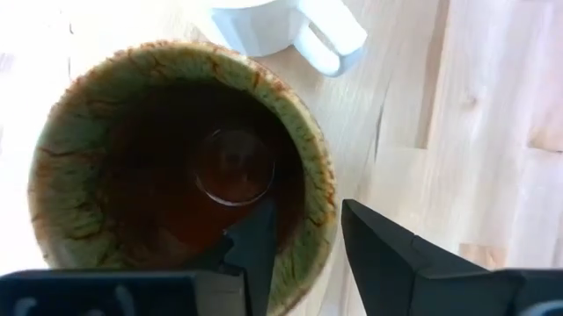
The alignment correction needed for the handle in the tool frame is 1.7 cm right and 6.1 cm up.
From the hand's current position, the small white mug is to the left.
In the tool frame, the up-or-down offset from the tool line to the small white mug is 6.9 cm up.
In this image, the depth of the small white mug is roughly 13.2 cm.
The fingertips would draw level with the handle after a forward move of 3.8 cm.
